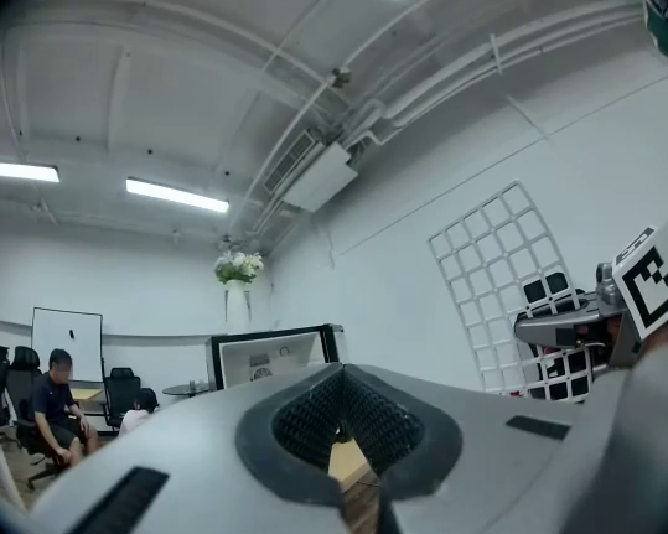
Out of the surface at (190, 217) and the surface at (439, 115), closest to the camera is the surface at (439, 115).
The extra depth of the surface at (231, 171) over the surface at (374, 388) is 216cm.
The camera depth at the surface at (303, 319) is 275cm.
The actual distance between the surface at (439, 115) and the surface at (434, 345) is close to 247cm.
